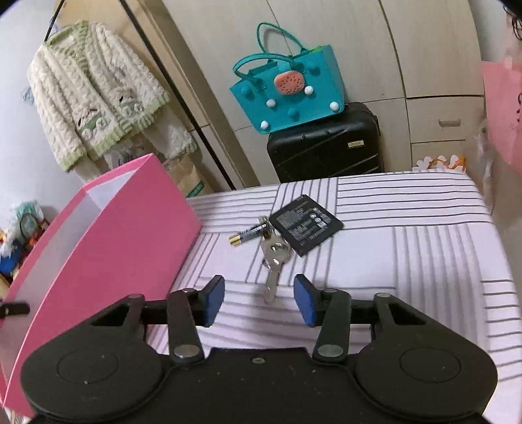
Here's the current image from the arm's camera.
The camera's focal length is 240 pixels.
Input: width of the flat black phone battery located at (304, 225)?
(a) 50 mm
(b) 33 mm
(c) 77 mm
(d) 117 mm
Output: a
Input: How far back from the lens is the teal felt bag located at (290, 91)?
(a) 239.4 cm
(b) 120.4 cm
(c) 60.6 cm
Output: c
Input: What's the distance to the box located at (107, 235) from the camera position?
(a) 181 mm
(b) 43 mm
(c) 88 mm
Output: a
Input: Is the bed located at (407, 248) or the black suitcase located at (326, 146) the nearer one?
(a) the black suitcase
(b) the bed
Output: b
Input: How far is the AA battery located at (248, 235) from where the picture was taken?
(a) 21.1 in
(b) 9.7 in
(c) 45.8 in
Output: b
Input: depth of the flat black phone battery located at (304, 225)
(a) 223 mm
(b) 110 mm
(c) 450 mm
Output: a
